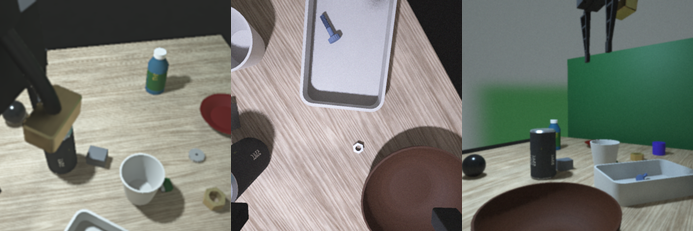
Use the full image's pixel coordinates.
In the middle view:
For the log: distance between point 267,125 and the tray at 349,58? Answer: 18.0 centimetres
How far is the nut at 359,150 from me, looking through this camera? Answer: 37.3 centimetres
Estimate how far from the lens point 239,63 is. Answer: 35.1 centimetres
